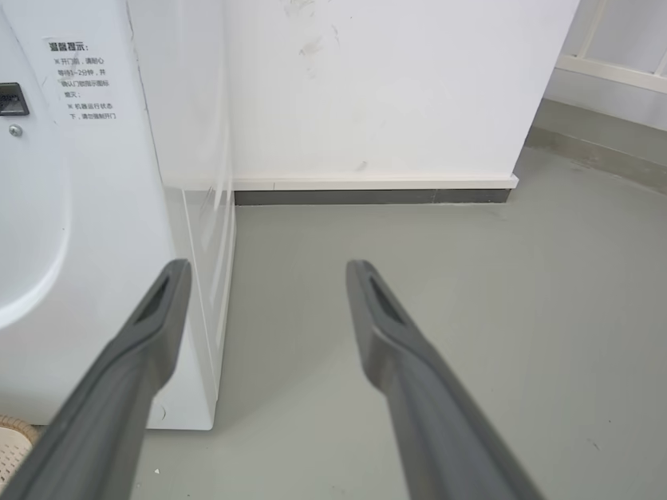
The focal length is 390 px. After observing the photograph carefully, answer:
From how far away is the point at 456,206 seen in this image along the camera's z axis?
1069mm

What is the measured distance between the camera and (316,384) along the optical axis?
638mm

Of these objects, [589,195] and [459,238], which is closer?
[459,238]

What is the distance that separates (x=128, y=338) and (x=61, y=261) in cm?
29.4

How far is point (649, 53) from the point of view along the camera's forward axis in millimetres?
1246

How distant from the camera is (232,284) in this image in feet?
2.592

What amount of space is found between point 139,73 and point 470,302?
0.730 metres

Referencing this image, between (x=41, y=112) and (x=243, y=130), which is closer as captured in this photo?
(x=41, y=112)

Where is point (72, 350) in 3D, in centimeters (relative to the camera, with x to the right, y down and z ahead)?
(-27.9, 10.9, 38.0)

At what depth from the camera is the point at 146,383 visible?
7.5 centimetres

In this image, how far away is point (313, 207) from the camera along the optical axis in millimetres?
1027

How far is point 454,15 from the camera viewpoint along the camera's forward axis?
30.54 inches

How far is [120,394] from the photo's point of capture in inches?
2.63

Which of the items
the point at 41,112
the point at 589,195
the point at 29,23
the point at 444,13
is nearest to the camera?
the point at 29,23

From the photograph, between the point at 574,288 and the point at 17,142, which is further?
the point at 574,288

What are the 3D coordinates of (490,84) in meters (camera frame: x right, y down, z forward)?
(0.318, -0.344, 0.874)

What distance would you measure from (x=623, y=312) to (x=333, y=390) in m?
0.587

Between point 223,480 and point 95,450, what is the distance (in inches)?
21.36

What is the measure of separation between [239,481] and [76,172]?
45.3 centimetres

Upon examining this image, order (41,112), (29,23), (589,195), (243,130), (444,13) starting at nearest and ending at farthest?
(29,23)
(41,112)
(444,13)
(243,130)
(589,195)

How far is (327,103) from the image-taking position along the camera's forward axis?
85.4 centimetres

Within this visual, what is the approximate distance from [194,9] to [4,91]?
244 millimetres

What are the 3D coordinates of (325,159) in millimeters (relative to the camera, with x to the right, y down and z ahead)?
(-23, -217, 939)
